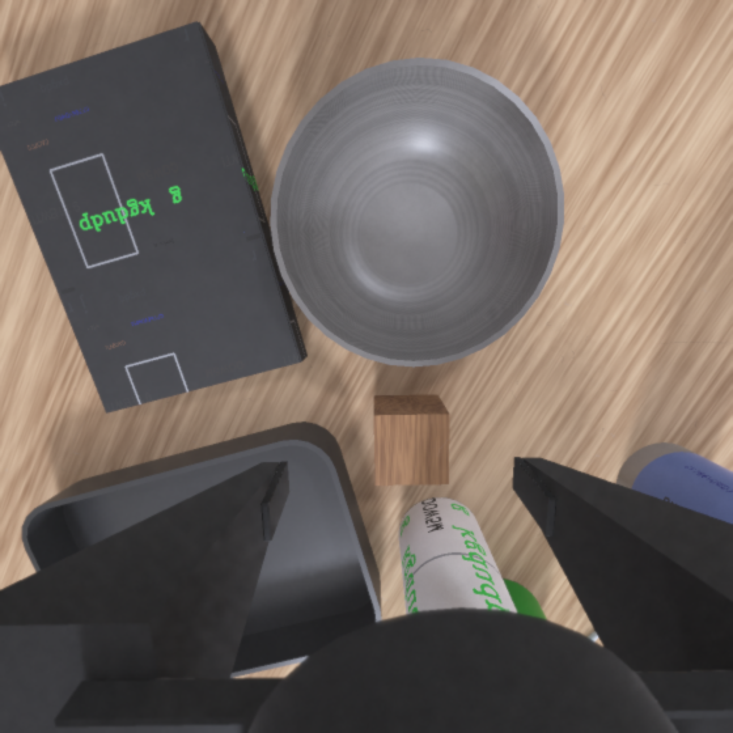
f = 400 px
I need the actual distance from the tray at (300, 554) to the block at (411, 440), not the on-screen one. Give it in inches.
That's roughly 4.9 in.
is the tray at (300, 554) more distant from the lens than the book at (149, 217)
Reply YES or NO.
YES
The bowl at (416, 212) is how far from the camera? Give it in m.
The depth is 0.226 m.
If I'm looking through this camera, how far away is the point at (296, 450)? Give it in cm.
Looks like 25.6 cm.
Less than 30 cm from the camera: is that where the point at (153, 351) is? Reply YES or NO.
YES
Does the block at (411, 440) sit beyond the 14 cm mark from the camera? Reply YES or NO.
YES
